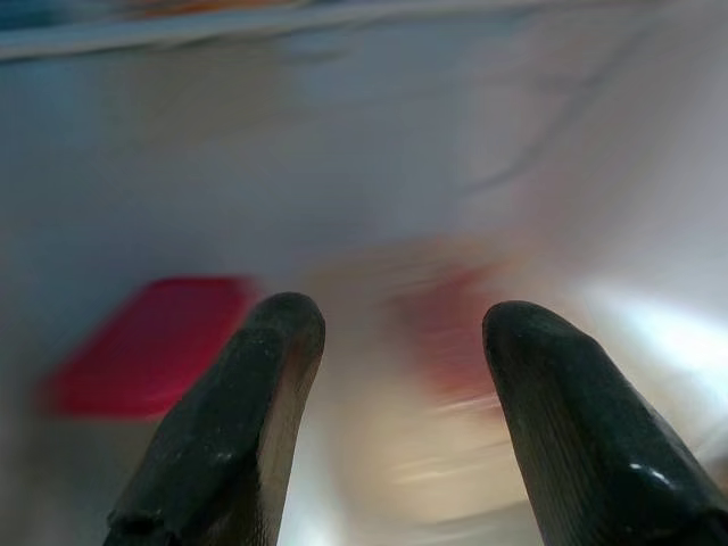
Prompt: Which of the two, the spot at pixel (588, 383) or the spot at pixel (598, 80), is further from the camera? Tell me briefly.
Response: The more distant is the spot at pixel (598, 80).

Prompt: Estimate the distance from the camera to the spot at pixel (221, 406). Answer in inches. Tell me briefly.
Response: The depth is 2.4 in.

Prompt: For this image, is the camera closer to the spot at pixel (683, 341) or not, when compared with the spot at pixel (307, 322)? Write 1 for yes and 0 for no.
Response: 0

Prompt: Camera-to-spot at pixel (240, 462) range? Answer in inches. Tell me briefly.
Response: 2.2 in, roughly.

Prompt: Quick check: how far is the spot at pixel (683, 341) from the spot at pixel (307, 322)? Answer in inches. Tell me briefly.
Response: ~10.8 in

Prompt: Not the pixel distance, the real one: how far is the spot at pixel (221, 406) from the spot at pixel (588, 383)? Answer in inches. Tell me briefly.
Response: roughly 2.0 in

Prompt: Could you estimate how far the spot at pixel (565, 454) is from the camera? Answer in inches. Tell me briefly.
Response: I'd say 2.5 in.

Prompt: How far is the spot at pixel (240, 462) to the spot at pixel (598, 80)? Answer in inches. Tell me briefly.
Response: Somewhere around 12.1 in.

